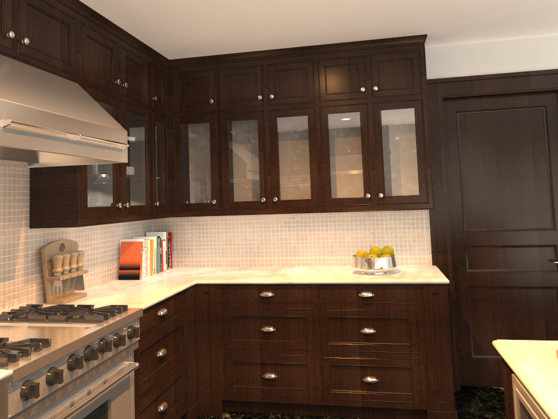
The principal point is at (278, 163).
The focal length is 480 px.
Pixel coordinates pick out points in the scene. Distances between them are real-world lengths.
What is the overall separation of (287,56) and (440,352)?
7.57 feet

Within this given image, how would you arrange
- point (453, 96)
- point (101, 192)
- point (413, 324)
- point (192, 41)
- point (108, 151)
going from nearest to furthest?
point (108, 151)
point (101, 192)
point (413, 324)
point (192, 41)
point (453, 96)

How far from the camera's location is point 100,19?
2.91 m

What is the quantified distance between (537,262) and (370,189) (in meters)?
1.39

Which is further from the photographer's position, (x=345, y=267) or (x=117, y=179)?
(x=345, y=267)

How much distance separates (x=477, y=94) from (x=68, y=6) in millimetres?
2874

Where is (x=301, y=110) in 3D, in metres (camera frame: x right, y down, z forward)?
(0.17, -0.40, 3.62)

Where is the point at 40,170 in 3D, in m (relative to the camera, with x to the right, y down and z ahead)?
(-1.32, 0.04, 2.66)

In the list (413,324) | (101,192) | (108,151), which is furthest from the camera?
(413,324)

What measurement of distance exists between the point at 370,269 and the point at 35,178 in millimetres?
2145

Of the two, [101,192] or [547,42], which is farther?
[547,42]

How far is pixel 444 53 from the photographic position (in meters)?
3.74

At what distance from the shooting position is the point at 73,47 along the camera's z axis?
2633 mm

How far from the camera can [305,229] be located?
386 cm

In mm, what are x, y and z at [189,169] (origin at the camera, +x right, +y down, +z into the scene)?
(-703, 47, 3771)

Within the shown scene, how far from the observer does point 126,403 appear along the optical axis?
2381mm

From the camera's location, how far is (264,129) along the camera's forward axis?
3669 millimetres

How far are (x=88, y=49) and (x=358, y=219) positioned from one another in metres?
2.28

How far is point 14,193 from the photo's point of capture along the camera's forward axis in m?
2.56

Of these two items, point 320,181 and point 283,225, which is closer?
point 320,181

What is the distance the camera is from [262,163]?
12.0 ft

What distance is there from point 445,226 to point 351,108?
1.14m

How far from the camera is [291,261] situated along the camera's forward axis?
152 inches
